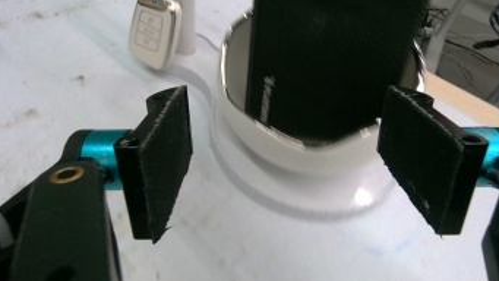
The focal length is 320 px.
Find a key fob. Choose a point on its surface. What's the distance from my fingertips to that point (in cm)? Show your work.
Where the fingertips would meet: at (285, 144), depth: about 11.2 cm
Key fob: at (155, 24), depth: about 26.1 cm
Forward = object depth - fingertip depth = 26.1 - 11.2 = 14.9 cm
Right of the fingertips: about -9.4 cm
Down from the fingertips: about -9.0 cm
Straight-line distance = sqrt(forward^2 + right^2 + down^2) = sqrt(14.9^2 + (-9.4)^2 + (-9.0)^2) = 19.8 cm
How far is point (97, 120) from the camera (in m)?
0.257
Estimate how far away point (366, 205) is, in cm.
22.6
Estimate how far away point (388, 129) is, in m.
0.108
